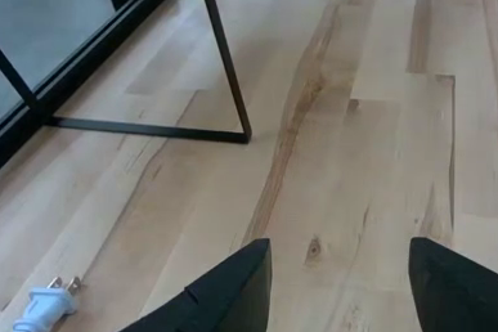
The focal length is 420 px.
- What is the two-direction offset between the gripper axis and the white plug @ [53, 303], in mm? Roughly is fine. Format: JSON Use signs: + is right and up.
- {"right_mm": -153, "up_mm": -90}
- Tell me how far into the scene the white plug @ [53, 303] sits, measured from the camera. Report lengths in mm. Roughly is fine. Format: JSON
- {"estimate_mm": 235}
